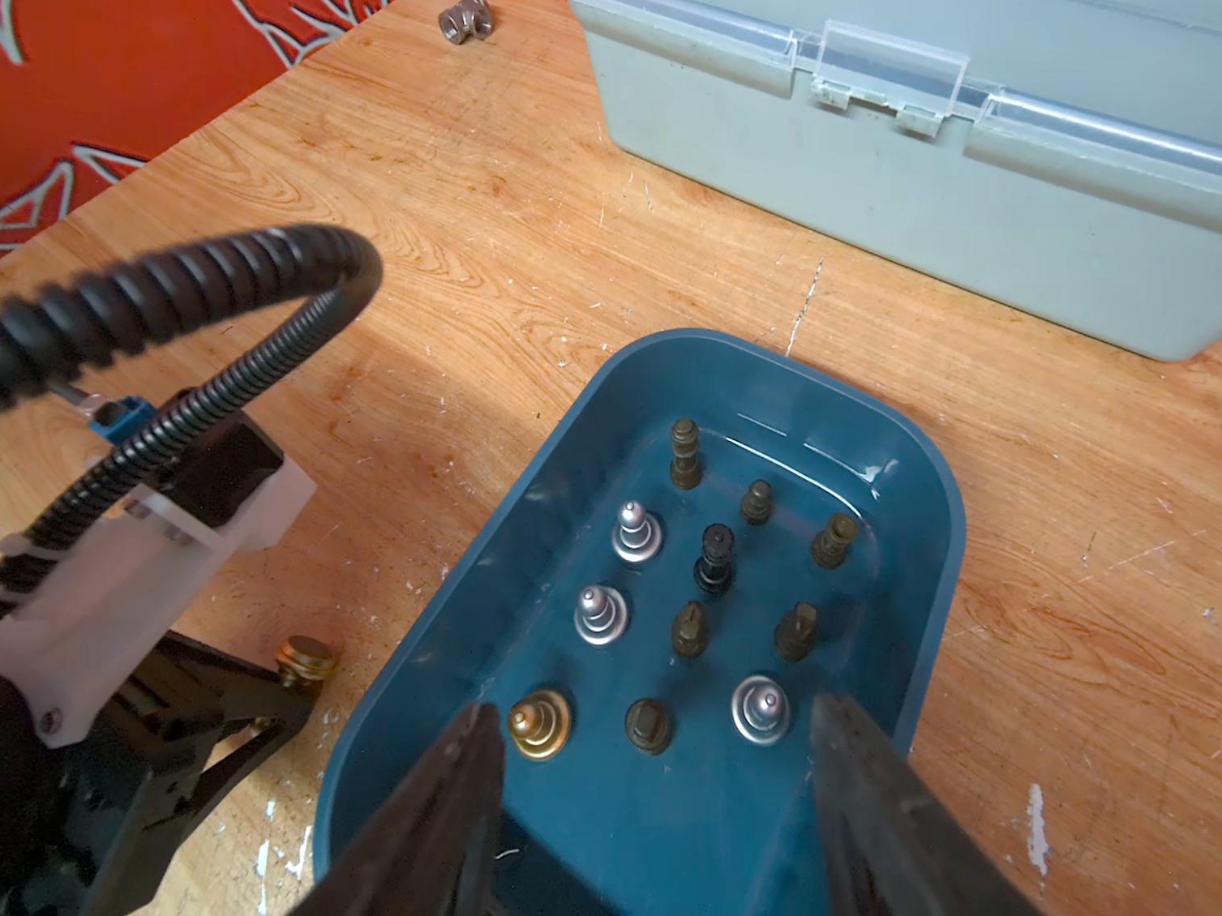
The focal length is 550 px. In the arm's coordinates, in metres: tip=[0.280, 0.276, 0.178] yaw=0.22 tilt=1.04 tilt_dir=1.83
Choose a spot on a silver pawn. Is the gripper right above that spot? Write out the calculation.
Silver pawn: at (637, 532)
Where the gripper would land: (678, 769)
Gap right in the image: about -0.019 m
Gap up in the image: about 0.091 m
Image right, in the arm's axes = (cos(yaw), sin(yaw)) = (cos(0.22), sin(0.22)) = (0.976, 0.218)
Image up, in the arm's axes = (-sin(yaw), cos(yaw)) = (-0.218, 0.976)
Move = gap right * image right + gap up * image up = -0.019 * (0.976, 0.218) + 0.091 * (-0.218, 0.976) = (-0.038, 0.085) m
Goal = tip + move = (0.280, 0.276) + (-0.038, 0.085) = (0.242, 0.361) m
Distance to move = sqrt((-0.038)^2 + 0.085^2) = 0.093 m
Lined up (within 0.02 m)? 0.093 >= 0.02, so no
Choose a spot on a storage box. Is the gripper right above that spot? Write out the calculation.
Storage box: at (1113, 130)
Where the gripper would land: (678, 769)
Gap right in the image: about 0.193 m
Gap up in the image: about 0.218 m
Image right, in the arm's axes = (cos(yaw), sin(yaw)) = (cos(0.22), sin(0.22)) = (0.976, 0.218)
Image up, in the arm's axes = (-sin(yaw), cos(yaw)) = (-0.218, 0.976)
Move = gap right * image right + gap up * image up = 0.193 * (0.976, 0.218) + 0.218 * (-0.218, 0.976) = (0.141, 0.255) m
Goal = tip + move = (0.280, 0.276) + (0.141, 0.255) = (0.421, 0.531) m
Distance to move = sqrt(0.141^2 + 0.255^2) = 0.291 m
Lined up (within 0.02 m)? 0.291 >= 0.02, so no
